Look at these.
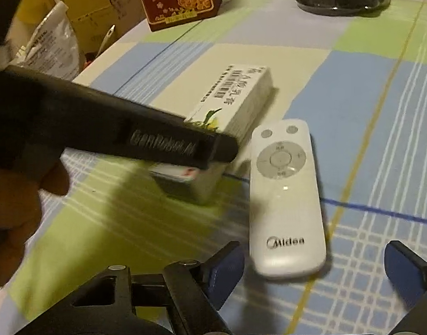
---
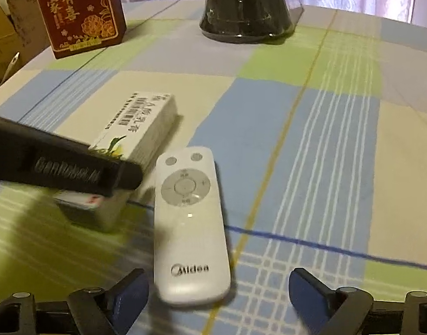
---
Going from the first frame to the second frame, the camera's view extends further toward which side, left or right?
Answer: right
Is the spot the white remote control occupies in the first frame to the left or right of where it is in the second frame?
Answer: right
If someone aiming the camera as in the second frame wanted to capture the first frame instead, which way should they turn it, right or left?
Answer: left
